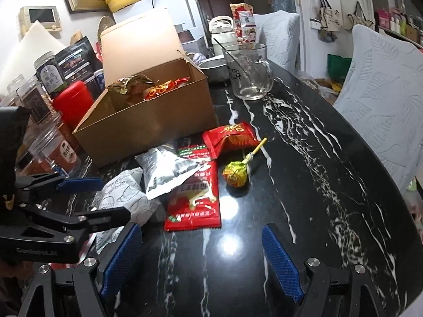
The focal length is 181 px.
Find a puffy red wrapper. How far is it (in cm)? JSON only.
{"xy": [228, 140], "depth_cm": 22.6}
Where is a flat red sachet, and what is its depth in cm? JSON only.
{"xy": [196, 197], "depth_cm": 19.9}
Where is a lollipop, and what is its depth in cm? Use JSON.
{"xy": [236, 174], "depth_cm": 18.9}
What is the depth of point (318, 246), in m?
0.136
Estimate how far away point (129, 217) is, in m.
0.154
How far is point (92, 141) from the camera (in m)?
0.257
